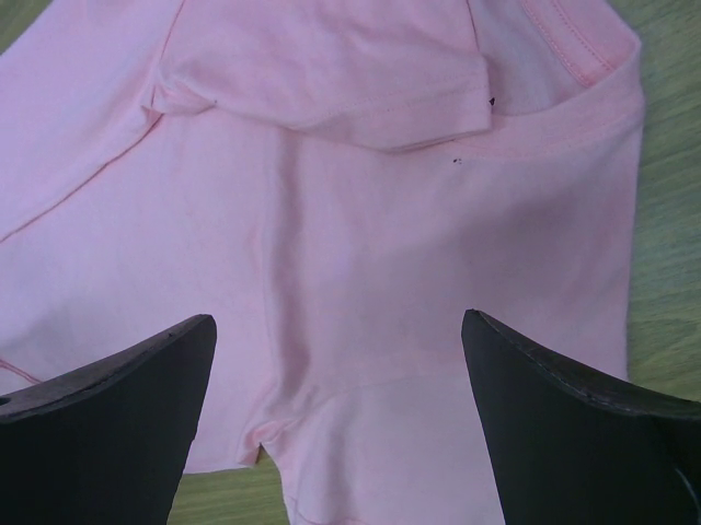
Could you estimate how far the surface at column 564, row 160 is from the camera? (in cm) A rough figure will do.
It's roughly 18 cm from the lens.
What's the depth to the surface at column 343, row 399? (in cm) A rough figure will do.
About 26 cm.
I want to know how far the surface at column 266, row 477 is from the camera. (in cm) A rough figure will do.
The camera is 31 cm from the surface at column 266, row 477.
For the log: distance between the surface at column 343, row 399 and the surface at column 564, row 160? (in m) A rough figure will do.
My estimate is 0.18 m.
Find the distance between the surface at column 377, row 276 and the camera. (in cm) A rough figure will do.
It's 23 cm away.
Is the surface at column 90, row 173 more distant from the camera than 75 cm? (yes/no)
No.
